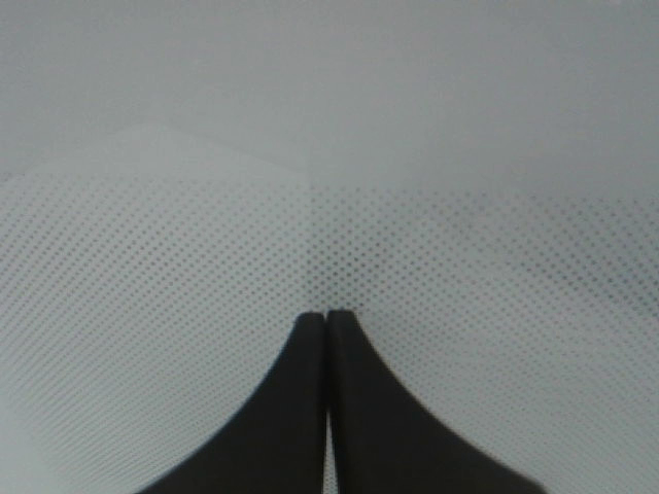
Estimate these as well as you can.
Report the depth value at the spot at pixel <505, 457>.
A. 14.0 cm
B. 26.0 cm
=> A
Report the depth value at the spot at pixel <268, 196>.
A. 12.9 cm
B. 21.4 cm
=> A
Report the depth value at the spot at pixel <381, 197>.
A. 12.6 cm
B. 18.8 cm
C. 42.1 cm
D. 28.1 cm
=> A
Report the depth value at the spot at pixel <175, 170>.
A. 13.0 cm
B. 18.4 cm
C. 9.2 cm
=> A
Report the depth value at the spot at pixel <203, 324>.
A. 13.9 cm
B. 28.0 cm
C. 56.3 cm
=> A
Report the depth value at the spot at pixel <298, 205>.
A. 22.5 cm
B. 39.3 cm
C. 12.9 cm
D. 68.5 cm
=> C
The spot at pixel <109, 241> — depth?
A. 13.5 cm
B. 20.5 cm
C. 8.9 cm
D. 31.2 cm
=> A
